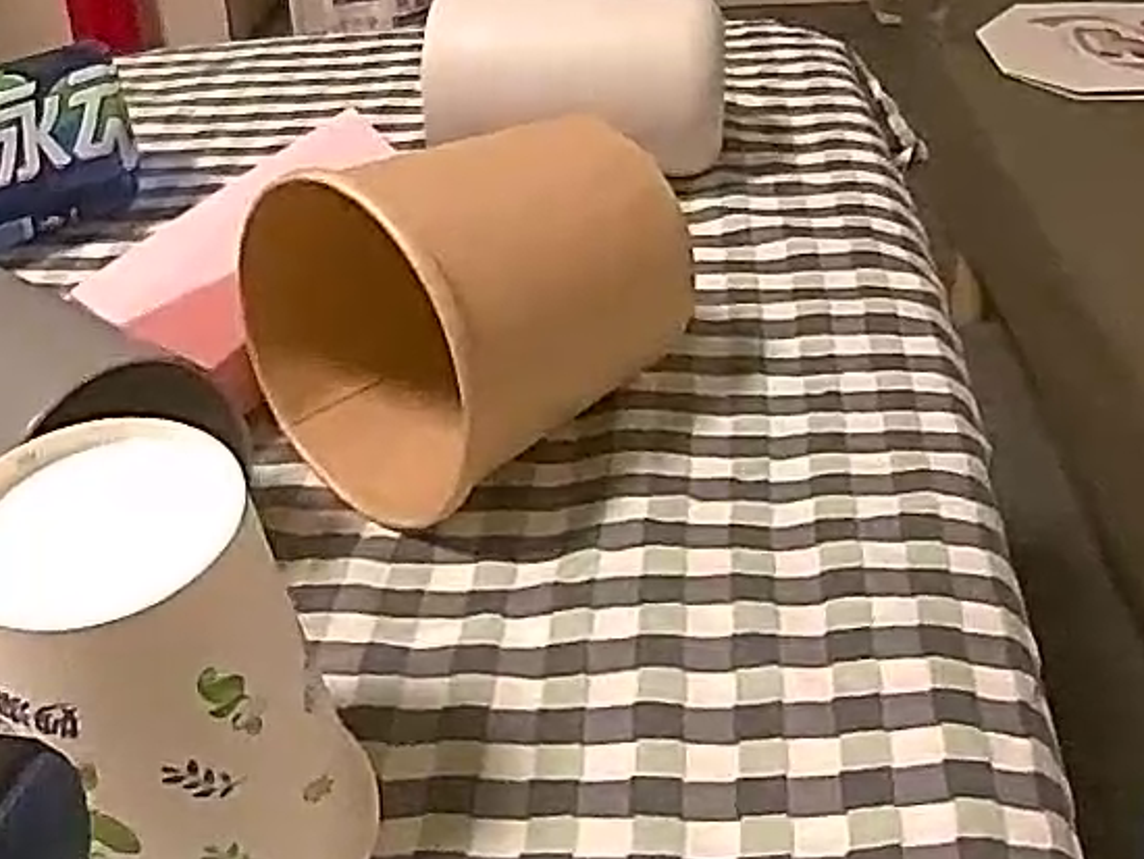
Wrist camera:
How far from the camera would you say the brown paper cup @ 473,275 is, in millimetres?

about 269 millimetres

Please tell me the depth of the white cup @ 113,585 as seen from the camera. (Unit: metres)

about 0.175 metres

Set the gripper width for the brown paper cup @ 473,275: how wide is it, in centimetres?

about 7.2 centimetres

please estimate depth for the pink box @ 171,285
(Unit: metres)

about 0.315 metres

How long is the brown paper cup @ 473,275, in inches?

about 4.5 inches

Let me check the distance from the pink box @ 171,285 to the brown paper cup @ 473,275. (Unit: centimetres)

about 9.7 centimetres

